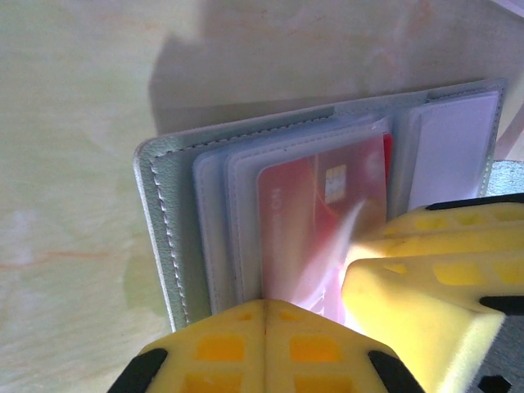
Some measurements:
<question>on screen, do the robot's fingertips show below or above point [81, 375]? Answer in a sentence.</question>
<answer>The robot's fingertips appear above point [81, 375] in the image.</answer>
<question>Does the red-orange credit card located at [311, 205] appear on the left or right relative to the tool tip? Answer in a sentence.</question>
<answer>To bring the tool in line with the red-orange credit card located at [311, 205], nudge it right.</answer>
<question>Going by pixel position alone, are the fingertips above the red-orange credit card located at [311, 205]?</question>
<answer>No.</answer>
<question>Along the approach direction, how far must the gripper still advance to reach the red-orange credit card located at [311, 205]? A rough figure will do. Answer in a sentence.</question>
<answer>The axial distance from the jaws to the red-orange credit card located at [311, 205] is 1 centimeter.</answer>
